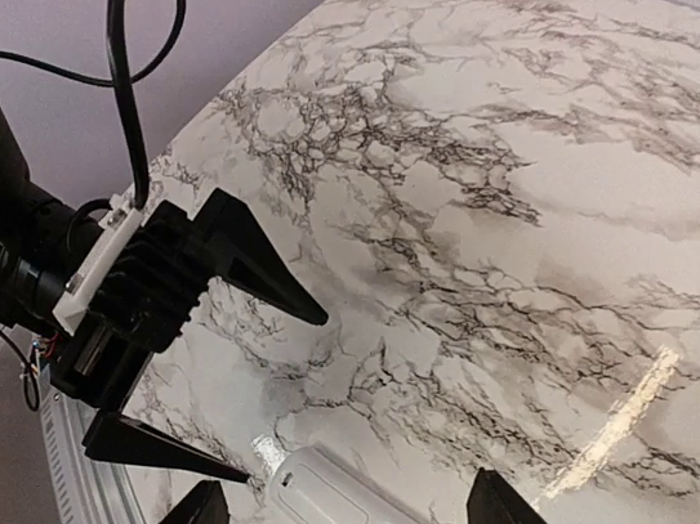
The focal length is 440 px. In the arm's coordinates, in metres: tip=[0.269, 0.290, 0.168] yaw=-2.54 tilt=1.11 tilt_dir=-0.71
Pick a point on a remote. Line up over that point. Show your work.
Remote: at (350, 516)
Spot straight below the gripper: (477, 512)
Gap right in the image ≈ -0.068 m
Gap up in the image ≈ 0.002 m
Image right, in the arm's axes = (cos(yaw), sin(yaw)) = (cos(-2.54), sin(-2.54)) = (-0.824, -0.566)
Image up, in the arm's axes = (-sin(yaw), cos(yaw)) = (0.566, -0.824)
Move = gap right × image right + gap up × image up = -0.068 × (-0.824, -0.566) + 0.002 × (0.566, -0.824) = (0.057, 0.037) m
New position = tip + move = (0.269, 0.290) + (0.057, 0.037) = (0.326, 0.327) m
Length of the move = √(0.057² + 0.037²) = 0.068 m
Lined up before moving (within 0.02 m)? 0.068 ≥ 0.02, so no
